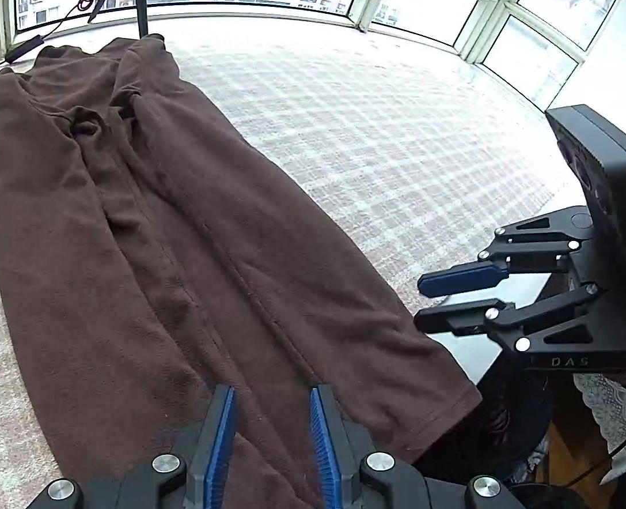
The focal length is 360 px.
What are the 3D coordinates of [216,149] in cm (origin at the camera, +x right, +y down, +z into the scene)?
(-7.1, -8.1, 25.5)

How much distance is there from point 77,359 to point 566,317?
0.863 ft

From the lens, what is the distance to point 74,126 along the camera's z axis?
23.6 cm

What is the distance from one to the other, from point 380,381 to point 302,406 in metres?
0.049

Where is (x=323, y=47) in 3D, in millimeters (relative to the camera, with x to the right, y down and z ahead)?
(29, -394, 596)

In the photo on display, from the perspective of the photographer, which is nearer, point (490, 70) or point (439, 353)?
point (439, 353)

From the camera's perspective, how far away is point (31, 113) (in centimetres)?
21.3

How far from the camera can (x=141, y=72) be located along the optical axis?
296 millimetres

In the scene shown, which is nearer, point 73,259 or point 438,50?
point 73,259

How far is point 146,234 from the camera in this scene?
20.5 centimetres

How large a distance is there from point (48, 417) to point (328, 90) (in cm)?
47.1

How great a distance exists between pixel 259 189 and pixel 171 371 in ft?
0.444

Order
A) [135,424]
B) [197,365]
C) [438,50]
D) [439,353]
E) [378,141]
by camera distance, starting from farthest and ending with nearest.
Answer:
[438,50] → [378,141] → [439,353] → [197,365] → [135,424]

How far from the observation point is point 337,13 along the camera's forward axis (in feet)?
2.587

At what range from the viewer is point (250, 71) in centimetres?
42.6

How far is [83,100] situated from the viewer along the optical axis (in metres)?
0.267

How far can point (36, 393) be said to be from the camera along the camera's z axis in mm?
128

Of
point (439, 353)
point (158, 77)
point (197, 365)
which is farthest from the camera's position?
point (158, 77)

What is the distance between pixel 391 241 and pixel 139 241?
19.6 centimetres

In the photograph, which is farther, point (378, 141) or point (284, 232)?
point (378, 141)

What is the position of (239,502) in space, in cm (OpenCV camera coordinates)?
(-3.1, 10.9, 12.7)

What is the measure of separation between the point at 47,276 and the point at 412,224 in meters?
0.293

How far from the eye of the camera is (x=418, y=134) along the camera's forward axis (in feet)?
1.518
